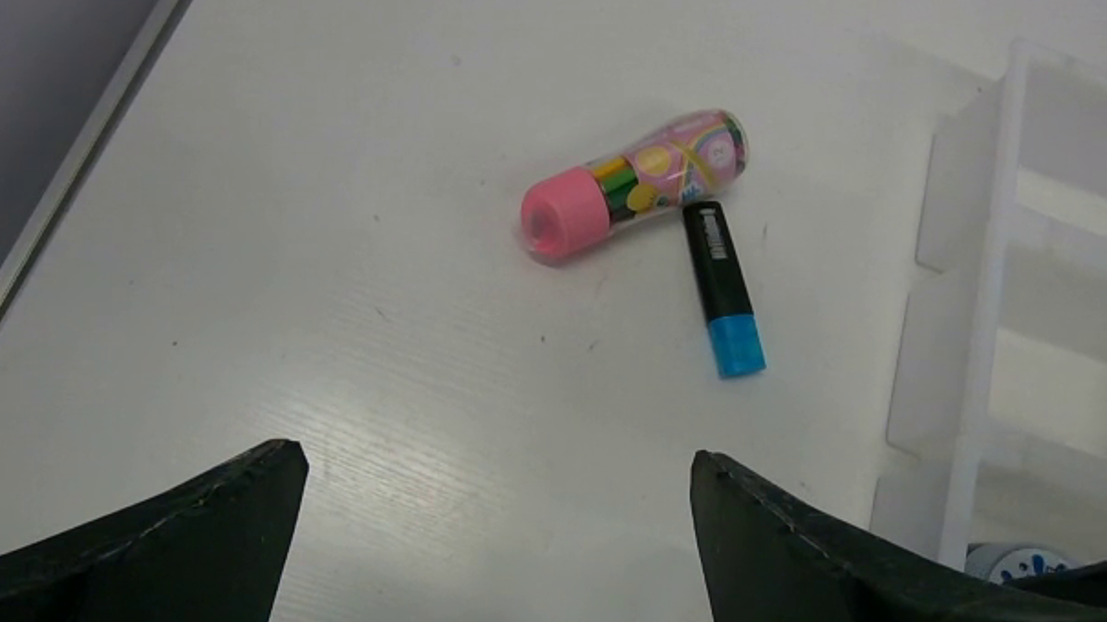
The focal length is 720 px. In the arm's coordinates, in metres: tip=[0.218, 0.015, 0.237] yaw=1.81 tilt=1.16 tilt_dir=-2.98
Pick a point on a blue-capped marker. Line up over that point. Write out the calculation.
Blue-capped marker: at (727, 302)
Where the gripper would land: (436, 531)
Offset right in the picture ~ 0.157 m
Offset up in the picture ~ 0.128 m
Picture right, in the arm's axes = (cos(yaw), sin(yaw)) = (cos(1.81), sin(1.81)) = (-0.237, 0.972)
Picture up, in the arm's axes = (-sin(yaw), cos(yaw)) = (-0.972, -0.237)
Move = offset right * picture right + offset up * picture up = 0.157 * (-0.237, 0.972) + 0.128 * (-0.972, -0.237) = (-0.162, 0.122) m
New position = tip + move = (0.218, 0.015) + (-0.162, 0.122) = (0.056, 0.137) m
Distance to move = sqrt((-0.162)**2 + 0.122**2) = 0.203 m
Lined up already (within 0.02 m)? 0.203 >= 0.02, so no
